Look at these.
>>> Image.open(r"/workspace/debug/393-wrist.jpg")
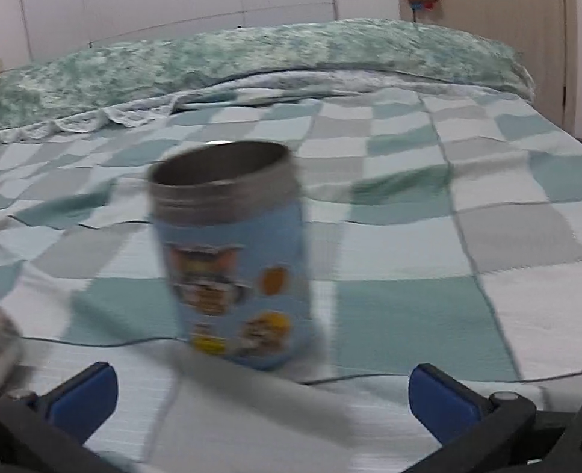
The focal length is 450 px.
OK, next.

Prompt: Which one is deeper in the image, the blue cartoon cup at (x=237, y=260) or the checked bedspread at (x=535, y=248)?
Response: The checked bedspread, I'd say.

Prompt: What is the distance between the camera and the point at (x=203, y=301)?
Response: I'd say 21.7 cm.

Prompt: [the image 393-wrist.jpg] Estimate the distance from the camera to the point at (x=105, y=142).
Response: Approximately 81.4 cm.

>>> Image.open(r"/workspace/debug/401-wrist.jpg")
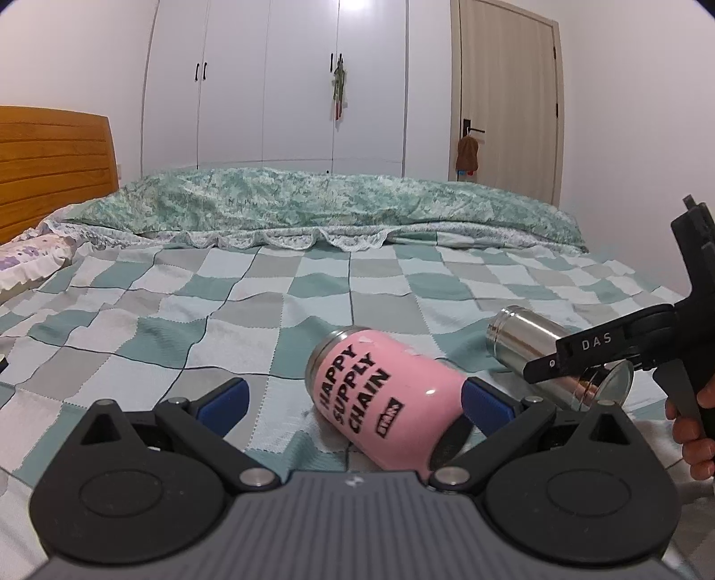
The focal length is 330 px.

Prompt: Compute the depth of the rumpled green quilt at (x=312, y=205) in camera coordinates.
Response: Approximately 89.9 cm.

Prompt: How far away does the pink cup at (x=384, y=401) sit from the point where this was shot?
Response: 19.2 cm, roughly.

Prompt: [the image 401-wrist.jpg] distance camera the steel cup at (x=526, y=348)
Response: I'd say 28.3 cm.

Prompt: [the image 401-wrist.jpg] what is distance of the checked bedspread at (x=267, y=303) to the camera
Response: Looks like 46.8 cm.

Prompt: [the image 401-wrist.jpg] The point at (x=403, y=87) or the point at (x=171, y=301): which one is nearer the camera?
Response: Pretty sure it's the point at (x=171, y=301).

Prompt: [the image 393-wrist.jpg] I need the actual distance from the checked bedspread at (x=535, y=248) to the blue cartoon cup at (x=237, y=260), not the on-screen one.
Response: Straight line: 23.7 cm.

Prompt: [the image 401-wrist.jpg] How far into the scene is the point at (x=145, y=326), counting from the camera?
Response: That's 37.4 cm.

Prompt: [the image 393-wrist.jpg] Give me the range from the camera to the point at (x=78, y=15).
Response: It's 201.6 cm away.

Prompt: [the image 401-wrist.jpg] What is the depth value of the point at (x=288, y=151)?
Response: Roughly 185.0 cm from the viewpoint.

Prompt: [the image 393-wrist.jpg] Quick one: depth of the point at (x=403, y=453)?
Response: I'd say 17.4 cm.

